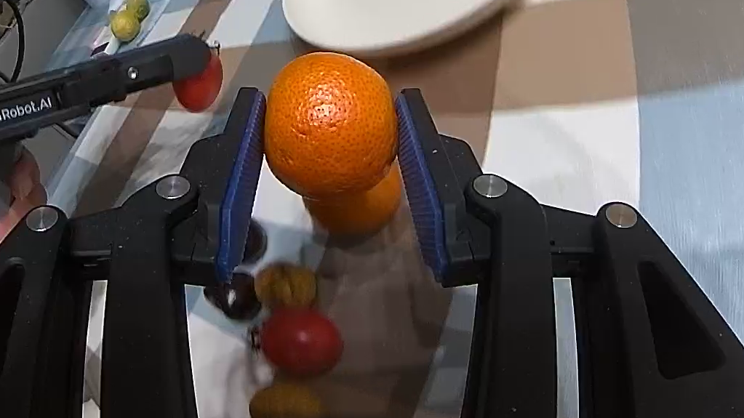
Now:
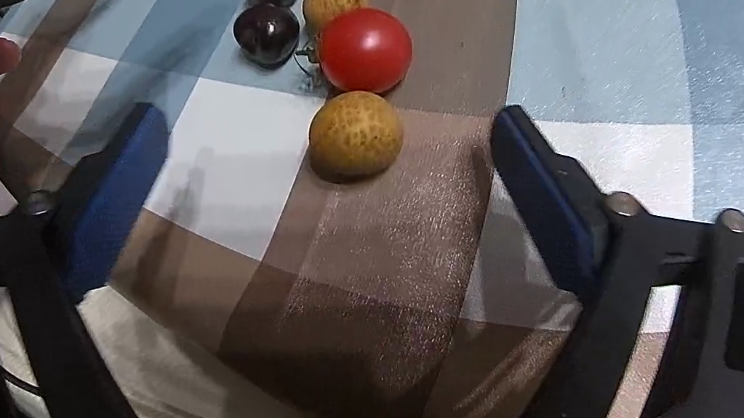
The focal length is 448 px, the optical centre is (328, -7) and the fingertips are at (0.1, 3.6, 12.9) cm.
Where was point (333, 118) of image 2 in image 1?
[265, 407]
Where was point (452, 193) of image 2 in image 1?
out of view
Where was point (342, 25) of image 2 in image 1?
[281, 321]
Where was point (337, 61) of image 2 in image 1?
[277, 350]
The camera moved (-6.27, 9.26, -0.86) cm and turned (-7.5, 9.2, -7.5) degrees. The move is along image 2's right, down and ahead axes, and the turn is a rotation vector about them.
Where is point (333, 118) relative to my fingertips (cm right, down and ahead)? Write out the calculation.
Same point in image 1: (265, 407)
Lens distortion: too large to triangulate
Depth by eye ~ 12.9 cm
Right of the camera = (x - centre x) * depth / focal length = (333 - 328) * 12.9 / 448 = 0.1 cm
Down from the camera = (y - centre y) * depth / focal length = (118 - (-7)) * 12.9 / 448 = 3.6 cm
From the fingertips = (right, down, depth) - fingertips = (0.1, 3.6, 12.9) - (0.1, 3.6, 12.9) = (0.0, 0.0, 0.0) cm
Would closing now pinch that exact spot? yes
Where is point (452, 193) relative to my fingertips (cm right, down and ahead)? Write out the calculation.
Same point in image 1: out of view, so can't triangulate
Depth by eye ~ 12.4 cm
Right of the camera ~ 3.8 cm
Down from the camera ~ 6.1 cm
From the fingertips = (right, down, depth) - fingertips = (3.8, 6.1, 12.4) - (0.1, 3.6, 12.9) = (3.7, 2.5, -0.5) cm
Would closing now pinch that exact spot? no
